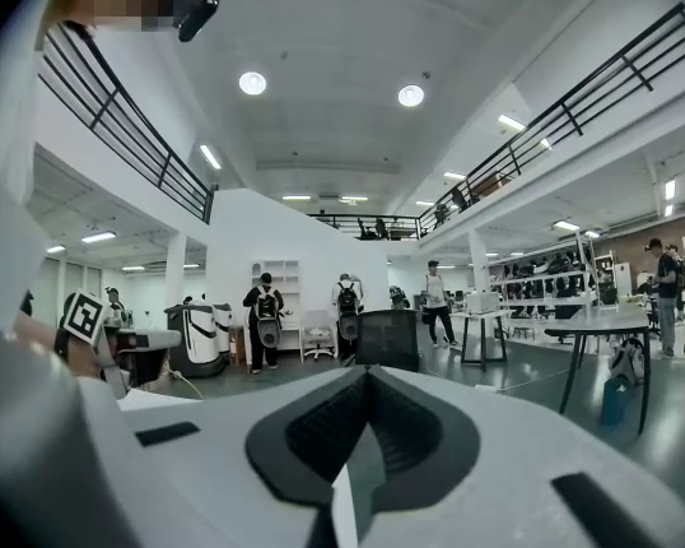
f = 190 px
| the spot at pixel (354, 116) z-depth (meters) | 4.49 |
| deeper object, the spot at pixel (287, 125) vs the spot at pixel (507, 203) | spot at pixel (287, 125) |
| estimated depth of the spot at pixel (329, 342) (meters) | 3.57 |
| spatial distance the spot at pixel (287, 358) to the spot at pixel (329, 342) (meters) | 0.87 |
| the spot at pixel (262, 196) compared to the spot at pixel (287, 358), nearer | spot at pixel (287, 358) |
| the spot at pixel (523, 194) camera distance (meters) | 2.14 |
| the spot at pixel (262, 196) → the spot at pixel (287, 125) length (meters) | 2.64 |
